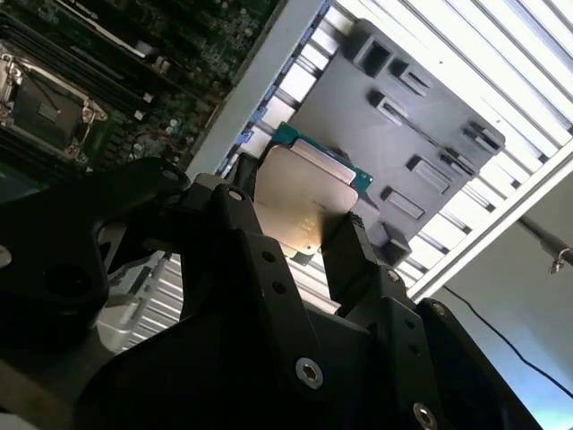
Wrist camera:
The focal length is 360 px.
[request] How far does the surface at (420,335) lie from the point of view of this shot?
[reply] approx. 9.0 centimetres
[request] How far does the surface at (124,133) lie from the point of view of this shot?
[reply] approx. 36.9 centimetres
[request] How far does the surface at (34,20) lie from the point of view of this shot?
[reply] approx. 32.2 centimetres
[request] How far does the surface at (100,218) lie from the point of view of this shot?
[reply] approx. 7.8 centimetres
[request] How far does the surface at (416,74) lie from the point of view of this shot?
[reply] approx. 34.5 centimetres
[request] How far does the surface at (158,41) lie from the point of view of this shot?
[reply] approx. 33.2 centimetres
